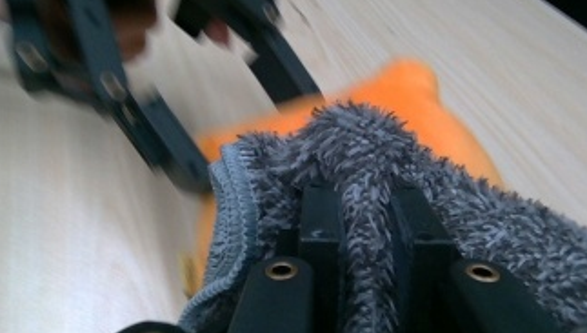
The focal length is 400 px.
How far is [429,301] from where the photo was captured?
70mm

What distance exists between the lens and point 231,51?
34.1 cm

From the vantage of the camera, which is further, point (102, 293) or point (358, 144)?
point (102, 293)

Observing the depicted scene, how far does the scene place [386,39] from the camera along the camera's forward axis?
385 mm

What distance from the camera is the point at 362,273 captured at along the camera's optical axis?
7.7 centimetres

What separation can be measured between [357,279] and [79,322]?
0.529 feet

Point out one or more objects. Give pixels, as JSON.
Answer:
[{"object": "fluffy grey microfibre cloth", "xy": [444, 206]}]

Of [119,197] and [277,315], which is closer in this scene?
[277,315]

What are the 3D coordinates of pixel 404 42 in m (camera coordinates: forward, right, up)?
(0.385, 0.109, 0.122)

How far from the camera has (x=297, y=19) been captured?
39.2 centimetres

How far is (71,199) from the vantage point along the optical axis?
0.228 meters

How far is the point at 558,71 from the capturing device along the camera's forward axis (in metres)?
0.382

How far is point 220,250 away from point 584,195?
289 millimetres

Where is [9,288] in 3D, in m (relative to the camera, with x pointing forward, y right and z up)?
(0.192, -0.133, -0.058)

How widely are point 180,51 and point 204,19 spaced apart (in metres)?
0.165

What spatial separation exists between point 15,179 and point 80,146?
39 mm

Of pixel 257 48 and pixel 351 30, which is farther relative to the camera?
pixel 351 30

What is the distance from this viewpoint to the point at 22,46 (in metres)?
0.128
